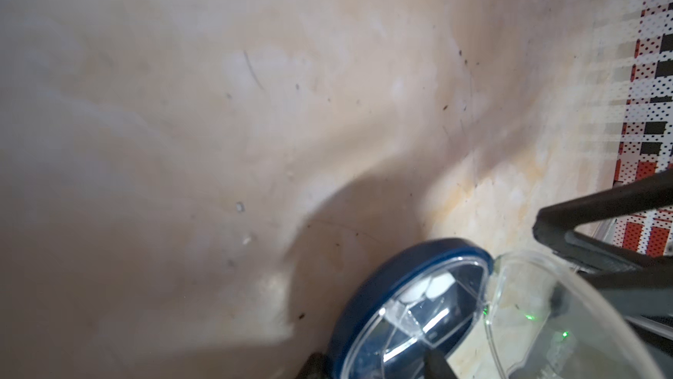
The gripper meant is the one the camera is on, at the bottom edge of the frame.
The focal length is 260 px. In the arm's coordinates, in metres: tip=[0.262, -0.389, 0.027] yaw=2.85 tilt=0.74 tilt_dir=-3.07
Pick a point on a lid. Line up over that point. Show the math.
Lid: pixel (448, 264)
Where the gripper would land: (371, 362)
Error right in the picture ≈ 0.022 m
Error up in the picture ≈ 0.035 m
Picture right, in the arm's axes = (cos(yaw), sin(yaw)) = (cos(2.85), sin(2.85)) = (-0.958, 0.287)
Picture up, in the arm's axes = (-sin(yaw), cos(yaw)) = (-0.287, -0.958)
Move = error right × picture right + error up × picture up = 0.022 × (-0.958, 0.287) + 0.035 × (-0.287, -0.958) = (-0.031, -0.027) m
Target = tip + move = (0.262, -0.389) + (-0.031, -0.027) = (0.231, -0.416) m
Distance to move = √((-0.031)² + (-0.027)²) = 0.041 m
Lined up before moving (within 0.02 m)? 0.041 ≥ 0.02, so no
